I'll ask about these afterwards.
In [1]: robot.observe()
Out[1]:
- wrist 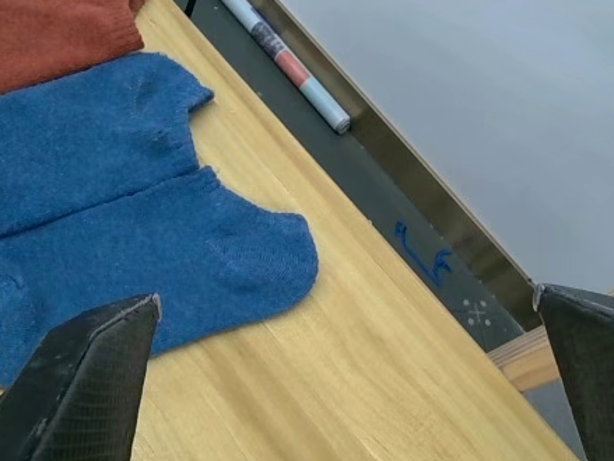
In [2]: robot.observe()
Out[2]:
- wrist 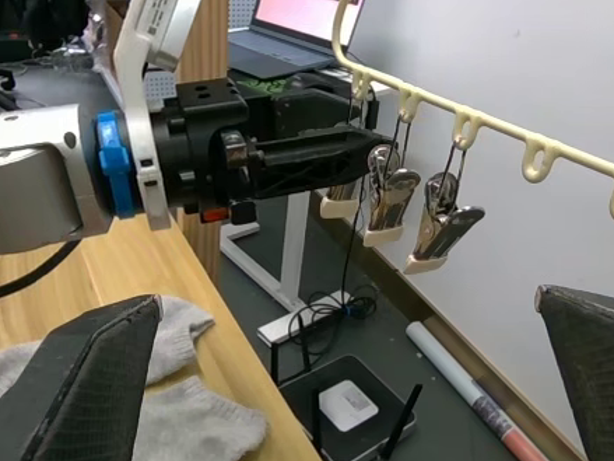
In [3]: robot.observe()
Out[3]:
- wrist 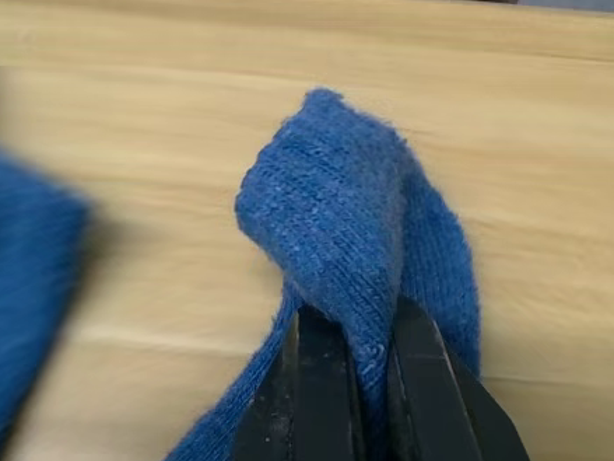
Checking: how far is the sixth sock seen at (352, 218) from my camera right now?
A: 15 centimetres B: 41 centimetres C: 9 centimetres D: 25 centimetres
C
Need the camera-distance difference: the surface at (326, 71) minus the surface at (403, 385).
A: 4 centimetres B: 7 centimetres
B
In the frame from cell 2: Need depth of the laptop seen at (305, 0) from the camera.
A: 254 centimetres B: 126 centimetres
B
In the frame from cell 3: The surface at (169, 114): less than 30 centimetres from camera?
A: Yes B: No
A
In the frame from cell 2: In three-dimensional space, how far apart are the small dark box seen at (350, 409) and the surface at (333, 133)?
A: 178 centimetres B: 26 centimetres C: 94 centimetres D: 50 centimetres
C
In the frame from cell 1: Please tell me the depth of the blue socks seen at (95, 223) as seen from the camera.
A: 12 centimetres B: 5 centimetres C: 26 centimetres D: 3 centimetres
C
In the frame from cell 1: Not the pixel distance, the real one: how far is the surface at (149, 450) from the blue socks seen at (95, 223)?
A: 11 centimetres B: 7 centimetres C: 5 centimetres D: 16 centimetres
A
